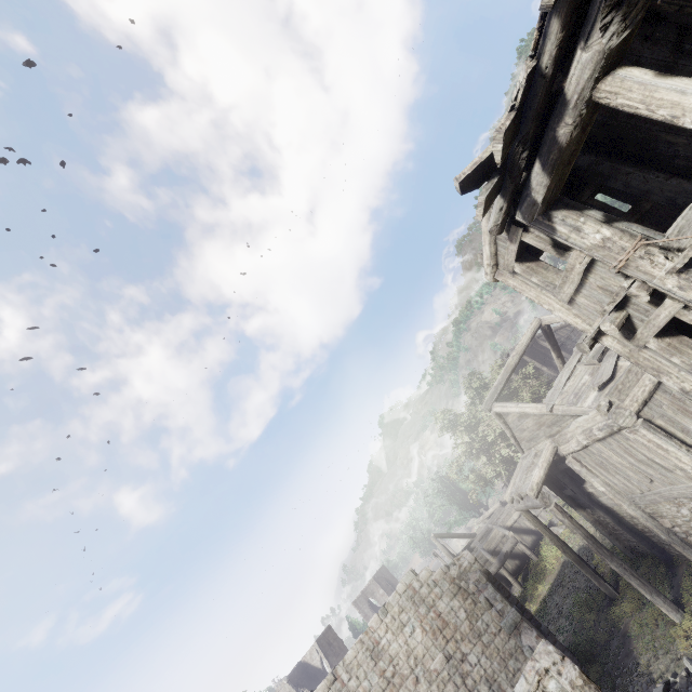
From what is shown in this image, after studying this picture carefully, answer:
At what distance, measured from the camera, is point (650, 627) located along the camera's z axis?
12305 millimetres

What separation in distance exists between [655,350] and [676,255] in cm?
207

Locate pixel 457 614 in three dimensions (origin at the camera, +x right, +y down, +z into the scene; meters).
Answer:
(5.11, 12.27, 15.80)

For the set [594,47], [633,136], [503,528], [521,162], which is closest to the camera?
[594,47]

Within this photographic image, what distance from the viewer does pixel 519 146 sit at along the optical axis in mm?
5309

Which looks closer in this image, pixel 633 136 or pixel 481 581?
pixel 633 136

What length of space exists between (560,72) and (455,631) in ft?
65.2

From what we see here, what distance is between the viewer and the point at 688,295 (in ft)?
17.0

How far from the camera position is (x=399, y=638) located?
15812 mm

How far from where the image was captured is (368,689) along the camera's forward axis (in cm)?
1532

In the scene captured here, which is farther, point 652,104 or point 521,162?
point 521,162

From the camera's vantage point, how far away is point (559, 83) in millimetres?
4512

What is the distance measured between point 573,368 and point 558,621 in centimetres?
1570

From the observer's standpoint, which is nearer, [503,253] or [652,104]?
[652,104]

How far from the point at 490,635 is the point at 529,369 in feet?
60.6

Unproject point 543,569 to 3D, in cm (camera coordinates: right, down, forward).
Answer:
(1345, 1522, 2358)

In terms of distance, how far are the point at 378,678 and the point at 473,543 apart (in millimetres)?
20537

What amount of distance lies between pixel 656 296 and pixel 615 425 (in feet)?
18.8

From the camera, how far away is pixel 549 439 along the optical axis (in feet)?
46.6

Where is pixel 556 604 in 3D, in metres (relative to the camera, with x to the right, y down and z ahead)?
(12.10, 14.90, 19.91)

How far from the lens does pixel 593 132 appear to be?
6586 mm

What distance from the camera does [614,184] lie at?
650 cm

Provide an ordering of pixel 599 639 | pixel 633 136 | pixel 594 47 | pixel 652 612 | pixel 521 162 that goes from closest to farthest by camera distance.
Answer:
pixel 594 47 < pixel 521 162 < pixel 633 136 < pixel 652 612 < pixel 599 639
